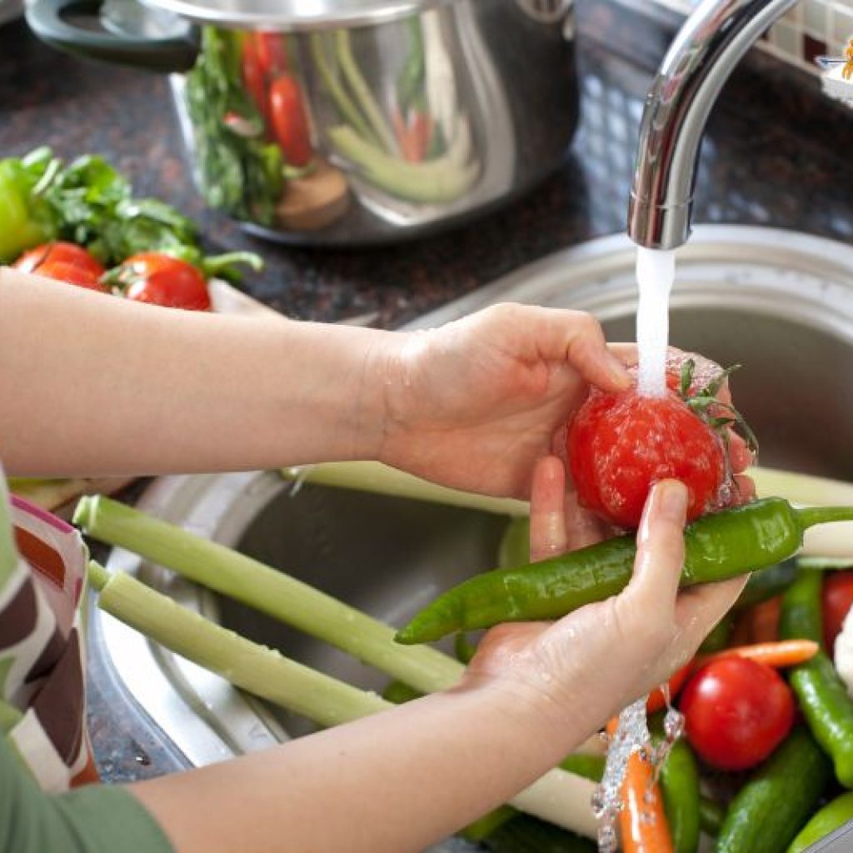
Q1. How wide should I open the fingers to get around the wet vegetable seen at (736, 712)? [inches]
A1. Roughly 2.4 in.

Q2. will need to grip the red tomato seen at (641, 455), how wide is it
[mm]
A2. Roughly 75 mm.

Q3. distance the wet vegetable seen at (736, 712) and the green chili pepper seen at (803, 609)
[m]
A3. Roughly 0.083 m.

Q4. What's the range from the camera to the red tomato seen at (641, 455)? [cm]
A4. Roughly 100.9 cm.

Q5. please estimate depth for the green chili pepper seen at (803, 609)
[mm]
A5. Roughly 1207 mm.

